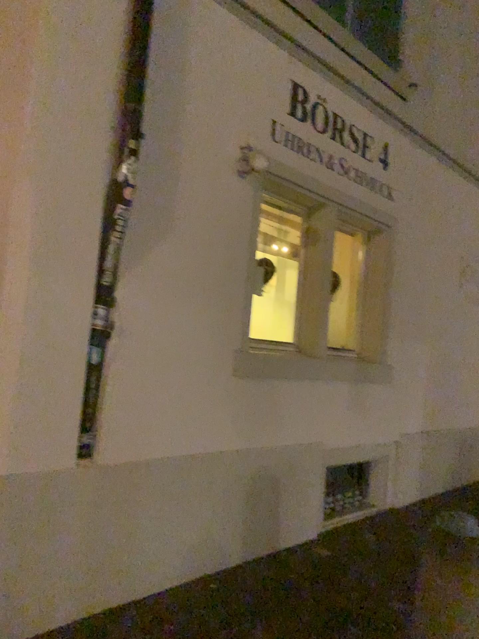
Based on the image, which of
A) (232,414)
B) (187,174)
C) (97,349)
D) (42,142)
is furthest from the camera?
(232,414)

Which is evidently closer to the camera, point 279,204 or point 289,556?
point 289,556

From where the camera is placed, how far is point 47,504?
100 inches

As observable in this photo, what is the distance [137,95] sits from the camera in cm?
287

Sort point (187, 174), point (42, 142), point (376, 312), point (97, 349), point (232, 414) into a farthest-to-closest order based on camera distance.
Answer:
point (376, 312) > point (232, 414) > point (187, 174) > point (97, 349) > point (42, 142)

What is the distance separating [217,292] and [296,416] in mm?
1231

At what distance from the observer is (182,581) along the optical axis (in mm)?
3203

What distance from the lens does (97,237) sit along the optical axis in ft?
8.98

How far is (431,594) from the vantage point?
2.62m

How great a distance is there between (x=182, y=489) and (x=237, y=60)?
272 cm

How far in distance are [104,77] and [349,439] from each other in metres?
3.33

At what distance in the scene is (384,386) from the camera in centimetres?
490

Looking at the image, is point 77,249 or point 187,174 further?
point 187,174

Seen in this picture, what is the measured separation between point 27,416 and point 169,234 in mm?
1254

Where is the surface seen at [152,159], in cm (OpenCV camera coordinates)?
(-48, -85, 297)

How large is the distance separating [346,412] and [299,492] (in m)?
0.83

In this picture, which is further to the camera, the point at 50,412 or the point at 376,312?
the point at 376,312

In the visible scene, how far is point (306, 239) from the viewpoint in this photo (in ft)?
14.1

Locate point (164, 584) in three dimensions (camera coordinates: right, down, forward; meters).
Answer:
(-0.43, 1.59, 3.11)

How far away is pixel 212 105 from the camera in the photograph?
331 centimetres

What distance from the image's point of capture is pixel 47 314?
2533 mm

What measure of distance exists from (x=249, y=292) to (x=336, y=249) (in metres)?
1.51

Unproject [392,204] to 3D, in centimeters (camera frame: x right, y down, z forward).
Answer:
(143, -100, 495)
